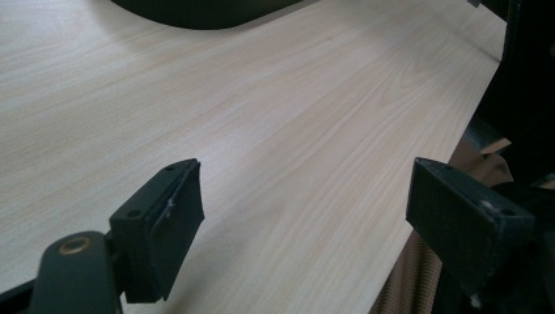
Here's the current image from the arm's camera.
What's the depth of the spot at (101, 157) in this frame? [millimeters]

143 millimeters

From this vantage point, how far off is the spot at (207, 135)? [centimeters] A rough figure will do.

17 centimeters

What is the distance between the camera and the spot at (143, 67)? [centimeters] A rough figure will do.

18 centimeters

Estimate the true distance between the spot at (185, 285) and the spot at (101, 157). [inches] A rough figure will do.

3 inches

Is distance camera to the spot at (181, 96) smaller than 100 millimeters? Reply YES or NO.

NO

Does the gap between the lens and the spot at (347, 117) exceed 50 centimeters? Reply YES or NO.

NO

